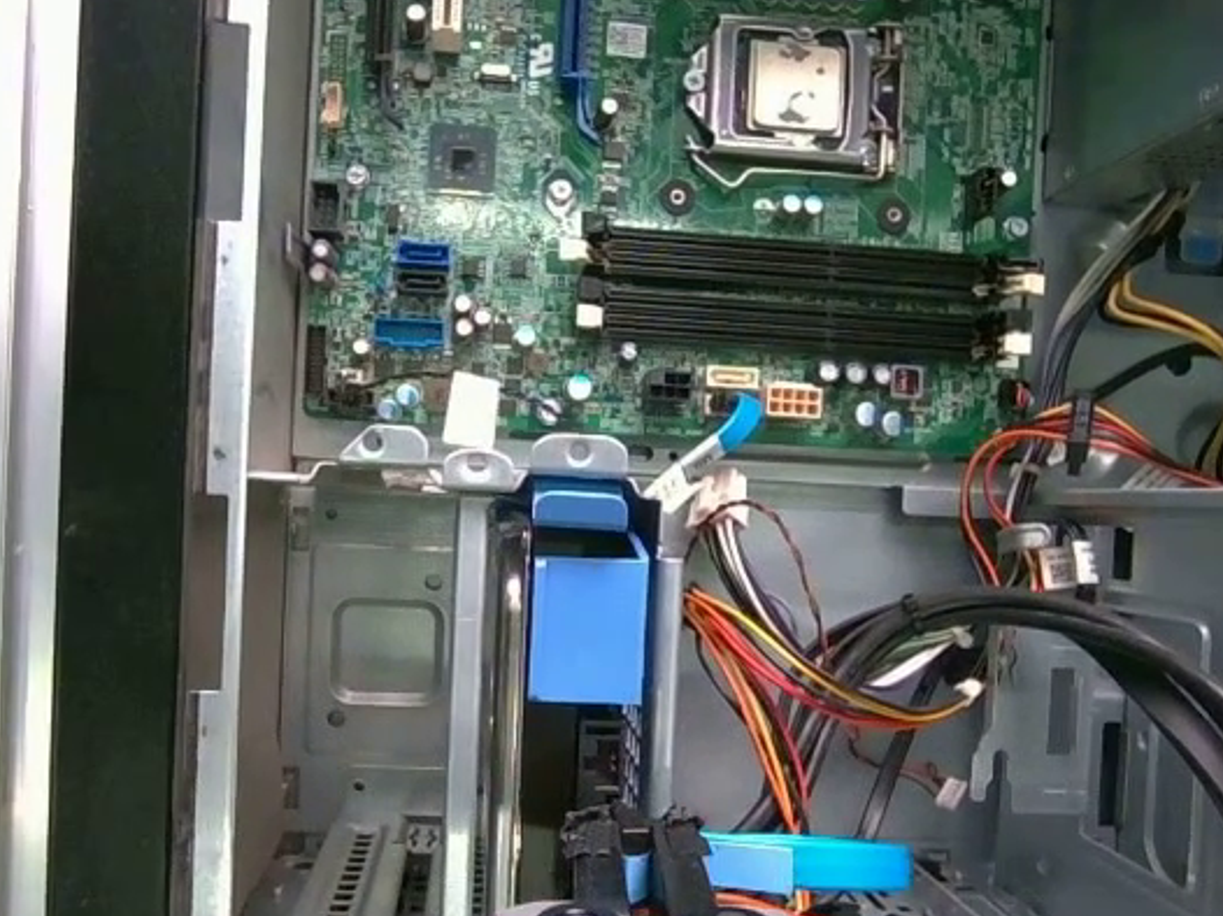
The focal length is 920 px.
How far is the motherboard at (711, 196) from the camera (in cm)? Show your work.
Actual span ≈ 24.5 cm
Edges: (308, 193), (1033, 200)
Apparent span = √((1033 − 308)² + (200 − 193)²) = 725 px
Distance = focal length × actual span / apparent span = 920 × 24.5 / 725 = 31.1 cm
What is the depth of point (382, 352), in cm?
29.7
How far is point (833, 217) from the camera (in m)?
0.310
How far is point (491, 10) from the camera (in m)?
0.300
